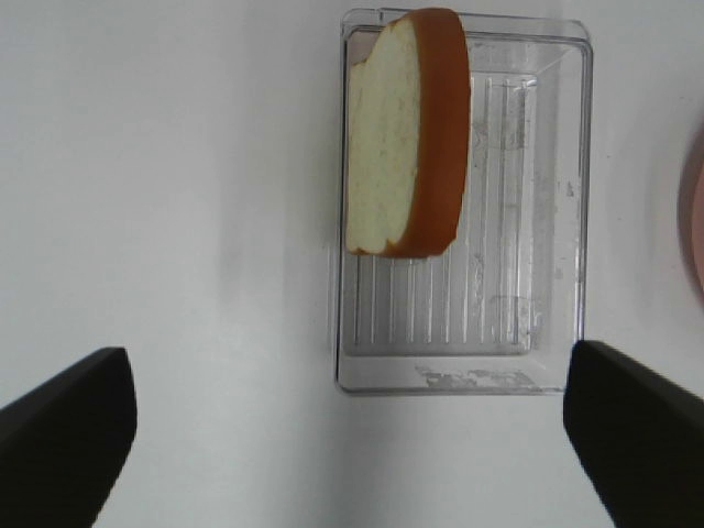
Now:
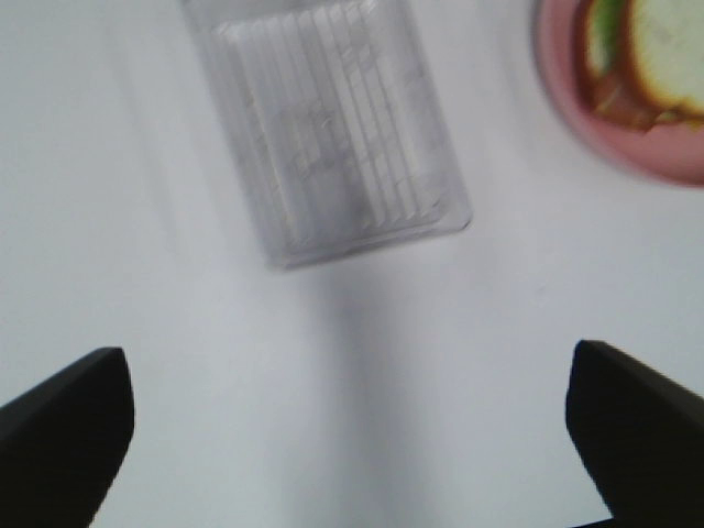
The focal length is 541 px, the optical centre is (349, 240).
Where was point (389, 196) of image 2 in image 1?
[482, 308]
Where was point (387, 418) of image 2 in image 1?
out of view
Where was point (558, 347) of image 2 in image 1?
hidden
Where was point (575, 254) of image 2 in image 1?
hidden
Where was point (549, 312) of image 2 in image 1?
hidden
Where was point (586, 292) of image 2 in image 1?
hidden
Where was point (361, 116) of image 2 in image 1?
[479, 209]
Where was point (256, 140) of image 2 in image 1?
hidden
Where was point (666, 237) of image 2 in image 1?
out of view
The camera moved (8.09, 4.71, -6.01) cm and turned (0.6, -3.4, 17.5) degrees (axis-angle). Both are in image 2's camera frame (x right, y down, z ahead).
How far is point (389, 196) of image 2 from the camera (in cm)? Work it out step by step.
Same point in image 1: (482, 308)
Lens distortion: small
Without the rotation = (482, 308) rotated by (-0.6, 3.4, -17.5) degrees = (532, 266)
Disparity in x = 532 − 389 = 143 px
Pixels from centre = 532 − 349 = 183 px
Depth = (focal length × move right − pixels from centre × move ahead) / disparity = (541 × 8.09 − 183 × (-6.01)) / 143 = (4376.69 − (-1099.83)) / 143 = 5476.52 / 143 = 38.3 cm
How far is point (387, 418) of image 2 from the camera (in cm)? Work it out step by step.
Same point in image 1: out of view, so can't triangulate
Estimated depth ≈ 38.5 cm
